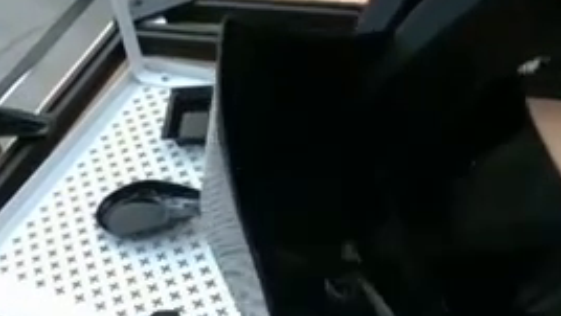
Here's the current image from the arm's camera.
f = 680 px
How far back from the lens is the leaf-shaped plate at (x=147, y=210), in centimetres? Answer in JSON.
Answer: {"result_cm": 44.2}
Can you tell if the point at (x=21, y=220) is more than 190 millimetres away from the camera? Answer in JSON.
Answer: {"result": true}
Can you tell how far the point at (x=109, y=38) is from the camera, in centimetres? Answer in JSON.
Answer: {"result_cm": 60.4}
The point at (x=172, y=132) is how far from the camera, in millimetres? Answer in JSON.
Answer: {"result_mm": 499}
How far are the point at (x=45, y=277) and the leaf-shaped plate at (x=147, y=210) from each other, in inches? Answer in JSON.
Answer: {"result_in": 3.2}
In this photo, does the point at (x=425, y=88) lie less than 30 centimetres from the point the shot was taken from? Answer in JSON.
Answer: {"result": true}
